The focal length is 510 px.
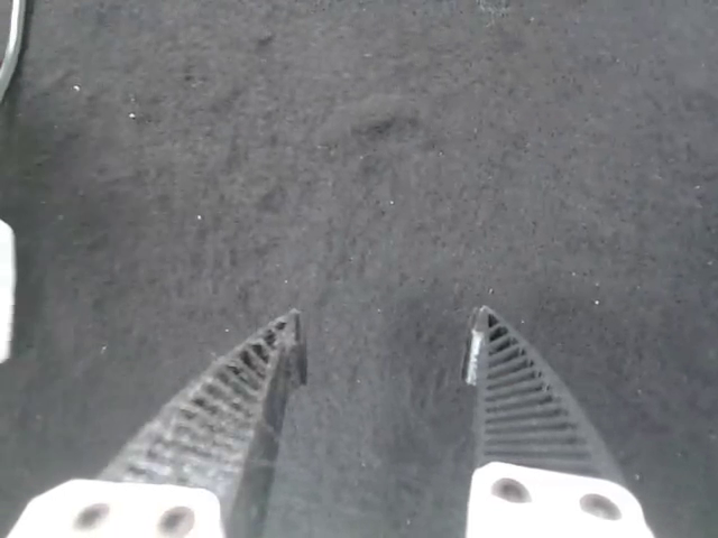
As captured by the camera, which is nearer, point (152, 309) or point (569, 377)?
point (569, 377)

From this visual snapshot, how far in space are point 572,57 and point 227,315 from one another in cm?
14.2

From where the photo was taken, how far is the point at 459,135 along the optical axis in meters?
0.169

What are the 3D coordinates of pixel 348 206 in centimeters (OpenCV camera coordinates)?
(-0.1, -1.8, 16.8)

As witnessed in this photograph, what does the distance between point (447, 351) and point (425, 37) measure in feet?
0.354

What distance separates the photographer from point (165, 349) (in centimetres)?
16.6

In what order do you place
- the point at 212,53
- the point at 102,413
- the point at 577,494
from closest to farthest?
1. the point at 577,494
2. the point at 102,413
3. the point at 212,53

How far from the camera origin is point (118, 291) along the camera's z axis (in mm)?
172

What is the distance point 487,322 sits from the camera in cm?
11.6

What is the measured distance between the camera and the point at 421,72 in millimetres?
175

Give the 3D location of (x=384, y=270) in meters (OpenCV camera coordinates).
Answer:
(0.010, 0.003, 0.162)

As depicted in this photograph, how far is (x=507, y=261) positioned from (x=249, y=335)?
8.5 cm

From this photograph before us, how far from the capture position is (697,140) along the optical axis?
0.520ft

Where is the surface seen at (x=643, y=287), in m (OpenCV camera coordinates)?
(0.086, 0.008, 0.151)

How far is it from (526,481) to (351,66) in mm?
148

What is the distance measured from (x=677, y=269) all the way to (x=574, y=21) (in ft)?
0.290

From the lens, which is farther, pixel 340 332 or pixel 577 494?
pixel 340 332

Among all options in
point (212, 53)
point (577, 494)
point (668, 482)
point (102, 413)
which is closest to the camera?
point (577, 494)

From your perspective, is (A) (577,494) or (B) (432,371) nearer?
(A) (577,494)

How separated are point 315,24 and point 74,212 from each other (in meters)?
0.109

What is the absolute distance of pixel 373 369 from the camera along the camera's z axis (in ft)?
0.513

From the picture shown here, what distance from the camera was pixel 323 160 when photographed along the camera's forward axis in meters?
0.173

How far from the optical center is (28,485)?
0.163 meters
